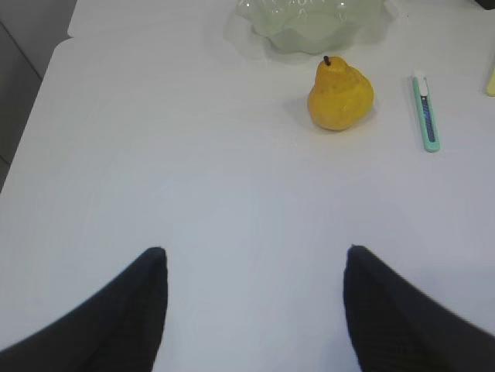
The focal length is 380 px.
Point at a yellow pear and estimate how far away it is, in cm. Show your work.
Pixel: (339, 97)
Endpoints: (331, 130), (351, 67)
Apparent span = sqrt((351 - 331)^2 + (130 - 67)^2) = 66 px
Actual span: about 7.4 cm
Depth = focal length * actual span / apparent span = 380 * 7.4 / 66 = 42.6 cm
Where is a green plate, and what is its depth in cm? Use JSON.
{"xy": [310, 35], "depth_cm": 58.5}
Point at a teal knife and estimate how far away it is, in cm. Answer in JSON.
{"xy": [425, 112], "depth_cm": 45.0}
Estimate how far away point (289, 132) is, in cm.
47.2
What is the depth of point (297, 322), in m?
0.338
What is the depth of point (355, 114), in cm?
42.9
